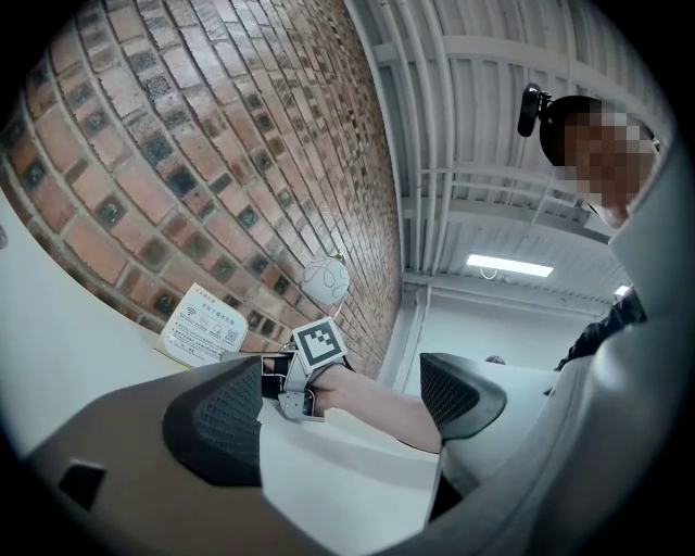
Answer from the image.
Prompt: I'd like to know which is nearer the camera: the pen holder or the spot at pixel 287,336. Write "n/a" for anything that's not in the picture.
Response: n/a

Prompt: Where in the image can you see a card stand? Write "n/a" for anything that's not in the picture.
Response: 203,325

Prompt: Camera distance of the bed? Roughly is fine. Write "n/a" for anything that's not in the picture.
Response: n/a

Prompt: I'm trying to figure out if the spot at pixel 422,186 or the spot at pixel 466,250 is closer to the camera. Which?
Response: The spot at pixel 422,186

